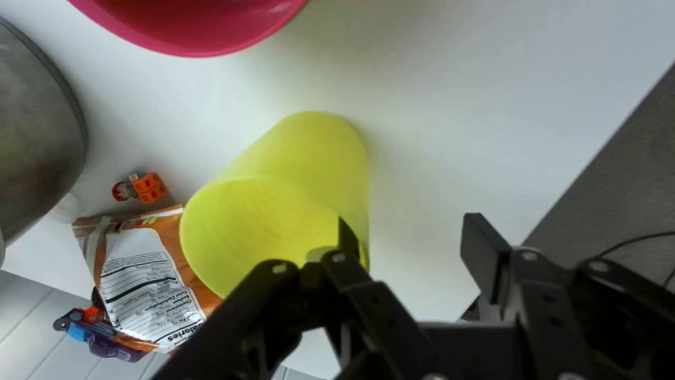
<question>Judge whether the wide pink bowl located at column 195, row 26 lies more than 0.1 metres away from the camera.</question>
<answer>Yep</answer>
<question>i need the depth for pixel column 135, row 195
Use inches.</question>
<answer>About 10.0 inches.</answer>
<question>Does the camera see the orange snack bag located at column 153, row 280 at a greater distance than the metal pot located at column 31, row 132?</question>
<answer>Yep</answer>
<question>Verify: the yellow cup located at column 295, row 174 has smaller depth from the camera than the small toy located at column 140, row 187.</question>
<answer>Yep</answer>
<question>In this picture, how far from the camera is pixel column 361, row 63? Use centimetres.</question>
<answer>18.5 centimetres or so.</answer>
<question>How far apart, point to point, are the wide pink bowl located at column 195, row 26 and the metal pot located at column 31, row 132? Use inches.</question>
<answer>Looks like 4.4 inches.</answer>
